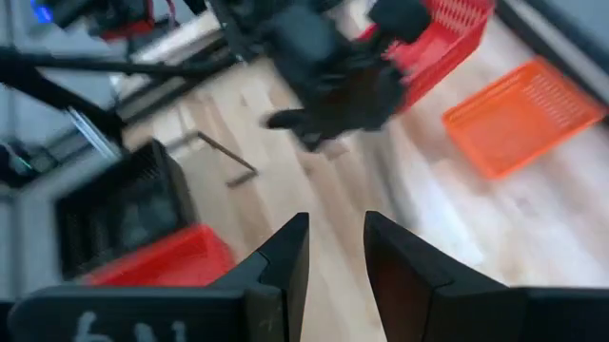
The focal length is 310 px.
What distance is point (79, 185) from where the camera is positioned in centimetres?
35.8

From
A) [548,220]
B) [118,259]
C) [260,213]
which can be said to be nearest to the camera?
[118,259]

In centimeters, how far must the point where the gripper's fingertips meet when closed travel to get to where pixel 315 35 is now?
13.2

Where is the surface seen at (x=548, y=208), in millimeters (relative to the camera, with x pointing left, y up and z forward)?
(-326, -49, 408)

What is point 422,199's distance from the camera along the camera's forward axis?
17.95 inches

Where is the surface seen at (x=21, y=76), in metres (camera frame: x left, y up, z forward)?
(0.439, 0.148, 0.467)

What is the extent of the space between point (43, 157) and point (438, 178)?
31.30 inches

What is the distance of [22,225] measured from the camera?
1.698m

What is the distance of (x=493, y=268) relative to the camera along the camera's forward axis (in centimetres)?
40.5

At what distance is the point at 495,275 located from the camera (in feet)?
1.318

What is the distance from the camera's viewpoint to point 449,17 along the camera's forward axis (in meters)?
0.396

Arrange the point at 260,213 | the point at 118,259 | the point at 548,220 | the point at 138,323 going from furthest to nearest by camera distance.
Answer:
1. the point at 260,213
2. the point at 548,220
3. the point at 118,259
4. the point at 138,323

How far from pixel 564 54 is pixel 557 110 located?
0.343ft

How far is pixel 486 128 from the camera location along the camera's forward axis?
456 mm

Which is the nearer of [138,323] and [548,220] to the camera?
[138,323]

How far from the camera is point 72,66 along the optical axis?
0.507 metres

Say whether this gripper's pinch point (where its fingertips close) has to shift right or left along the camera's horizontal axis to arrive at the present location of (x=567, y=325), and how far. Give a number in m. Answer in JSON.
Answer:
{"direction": "right", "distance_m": 0.018}

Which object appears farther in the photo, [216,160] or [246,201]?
[246,201]

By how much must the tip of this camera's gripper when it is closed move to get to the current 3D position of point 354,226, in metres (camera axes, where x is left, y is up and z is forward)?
(-0.063, -0.065, 0.362)

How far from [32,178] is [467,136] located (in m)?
0.863

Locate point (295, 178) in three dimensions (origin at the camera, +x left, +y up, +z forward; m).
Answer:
(0.018, -0.010, 0.521)

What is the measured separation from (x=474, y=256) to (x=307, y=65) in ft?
1.205

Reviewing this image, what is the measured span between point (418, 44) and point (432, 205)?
0.764ft

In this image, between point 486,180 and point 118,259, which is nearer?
point 118,259

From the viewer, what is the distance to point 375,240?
8.8 cm

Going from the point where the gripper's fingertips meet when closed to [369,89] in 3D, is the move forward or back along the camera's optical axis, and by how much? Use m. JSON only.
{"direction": "forward", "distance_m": 0.113}

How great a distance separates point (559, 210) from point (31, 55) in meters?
0.796
